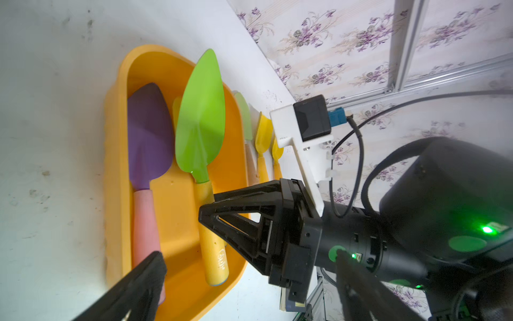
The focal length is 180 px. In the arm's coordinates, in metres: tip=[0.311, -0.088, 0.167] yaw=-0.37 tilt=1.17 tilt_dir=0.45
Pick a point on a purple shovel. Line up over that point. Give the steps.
Purple shovel: pixel (148, 130)
Where the gripper would land: (115, 238)
Gap right in the image: about 0.007 m
Gap up in the image: about 0.108 m
Image right, in the arm's axes = (cos(yaw), sin(yaw)) = (cos(-0.37), sin(-0.37)) = (0.932, -0.362)
Image up, in the arm's axes = (-sin(yaw), cos(yaw)) = (0.362, 0.932)
Move = gap right * image right + gap up * image up = 0.007 * (0.932, -0.362) + 0.108 * (0.362, 0.932) = (0.046, 0.098) m
Goal = tip + move = (0.311, -0.088) + (0.046, 0.098) = (0.357, 0.010) m
Distance to move = sqrt(0.046^2 + 0.098^2) = 0.108 m
Lined up before moving (within 0.02 m)? 0.108 >= 0.02, so no
